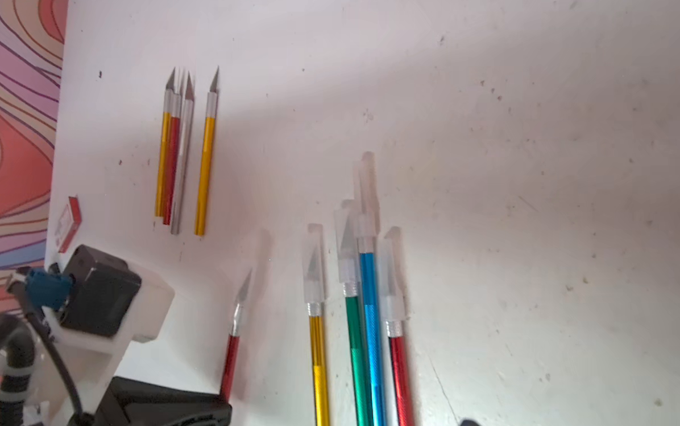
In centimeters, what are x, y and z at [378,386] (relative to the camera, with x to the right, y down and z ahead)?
(2.0, 8.8, 20.9)

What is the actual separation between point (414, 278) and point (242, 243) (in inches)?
5.55

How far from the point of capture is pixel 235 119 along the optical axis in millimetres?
306

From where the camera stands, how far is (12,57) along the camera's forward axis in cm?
55.8

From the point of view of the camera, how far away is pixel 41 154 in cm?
59.2

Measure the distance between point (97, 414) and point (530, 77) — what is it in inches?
10.60

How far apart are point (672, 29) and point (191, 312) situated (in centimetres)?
33.3

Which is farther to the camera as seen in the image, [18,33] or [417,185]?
[18,33]

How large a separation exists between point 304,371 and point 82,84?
50.3cm

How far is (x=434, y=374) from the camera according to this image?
19.7 cm

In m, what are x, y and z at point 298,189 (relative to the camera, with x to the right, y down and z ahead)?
(-0.030, -0.015, 0.261)

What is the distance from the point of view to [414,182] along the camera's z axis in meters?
0.213

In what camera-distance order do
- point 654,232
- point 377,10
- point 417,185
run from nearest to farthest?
1. point 654,232
2. point 417,185
3. point 377,10

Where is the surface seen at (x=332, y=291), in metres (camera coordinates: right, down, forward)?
(-0.006, 0.046, 0.238)

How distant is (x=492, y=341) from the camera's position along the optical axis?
0.602 feet

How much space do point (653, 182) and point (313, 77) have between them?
188 mm

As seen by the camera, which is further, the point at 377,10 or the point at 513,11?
the point at 377,10

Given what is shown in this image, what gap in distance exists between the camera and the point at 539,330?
17.4cm

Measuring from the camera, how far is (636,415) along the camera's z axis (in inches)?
6.04

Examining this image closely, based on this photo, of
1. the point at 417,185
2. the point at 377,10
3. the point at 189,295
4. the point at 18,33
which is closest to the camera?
the point at 417,185

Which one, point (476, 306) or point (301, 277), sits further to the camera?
point (301, 277)

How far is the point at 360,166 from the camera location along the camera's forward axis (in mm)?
232
